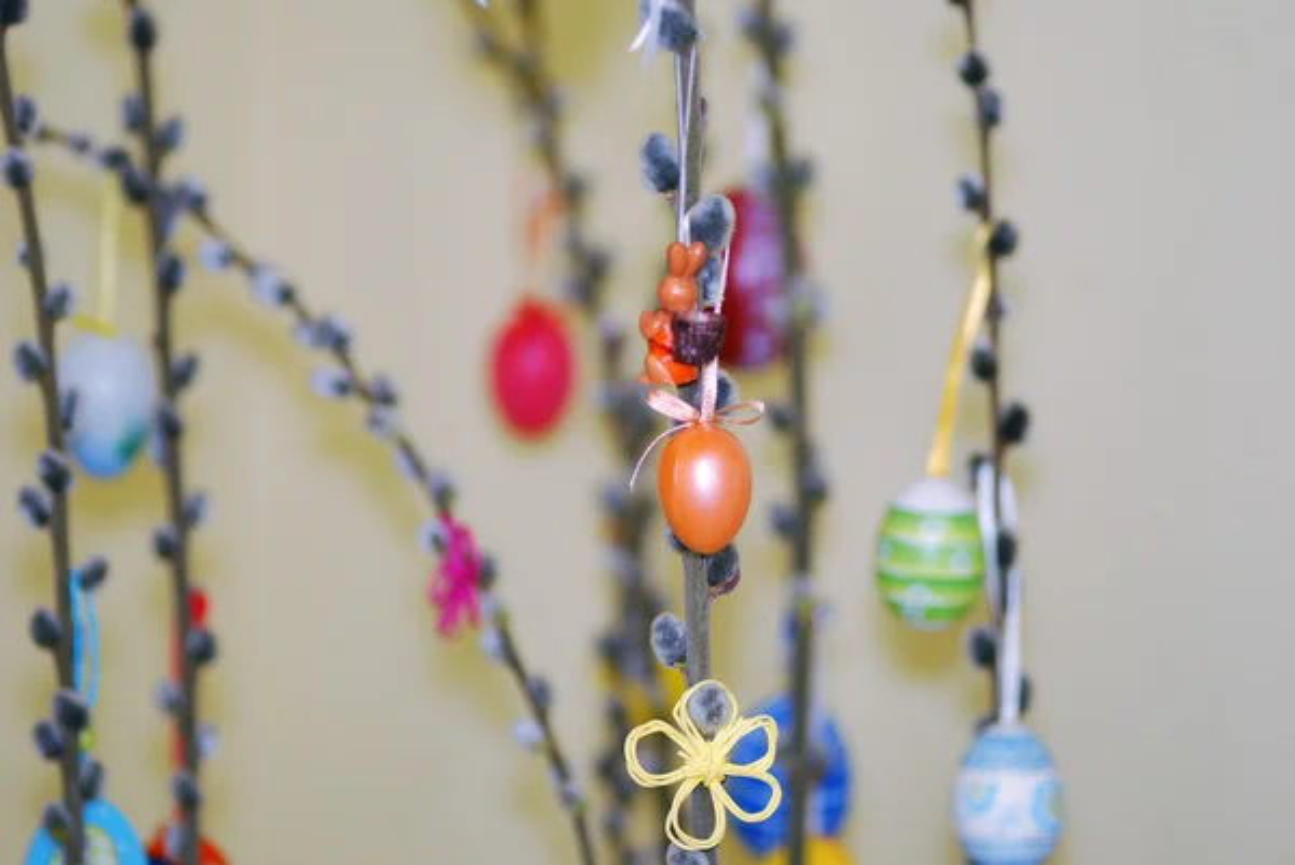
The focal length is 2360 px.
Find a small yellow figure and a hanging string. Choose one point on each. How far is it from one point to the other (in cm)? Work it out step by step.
Small yellow figure: pixel (706, 766), depth ≈ 51.7 cm
Hanging string: pixel (961, 361), depth ≈ 70.6 cm
Difference across the image ≈ 12.5 cm
Depth difference = 70.6 - 51.7 = 18.9 cm
Total distance = sqrt(difference across the image^2 + depth difference^2) = sqrt(12.5^2 + 18.9^2) = 22.7 cm
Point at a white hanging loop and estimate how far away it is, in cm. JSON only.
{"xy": [1006, 585], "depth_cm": 69.2}
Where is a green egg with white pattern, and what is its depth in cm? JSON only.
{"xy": [931, 555], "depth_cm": 68.6}
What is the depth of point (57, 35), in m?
0.87
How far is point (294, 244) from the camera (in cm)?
98.6
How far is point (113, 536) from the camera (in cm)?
89.0
